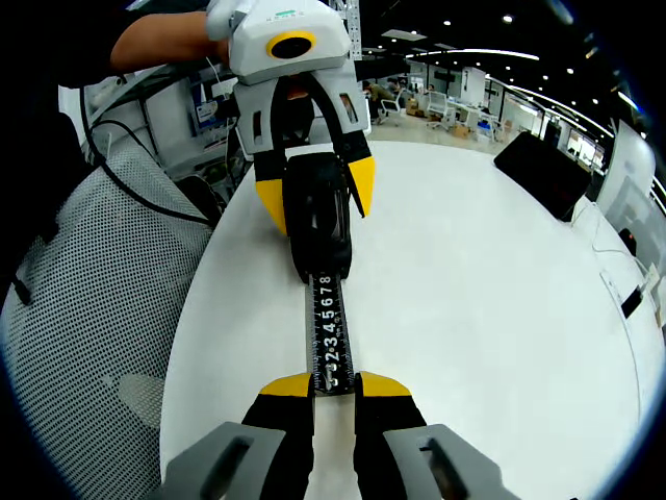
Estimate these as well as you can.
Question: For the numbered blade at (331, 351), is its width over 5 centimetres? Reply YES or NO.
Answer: NO

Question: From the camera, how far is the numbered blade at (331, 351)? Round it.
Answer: It's roughly 13 centimetres from the lens.

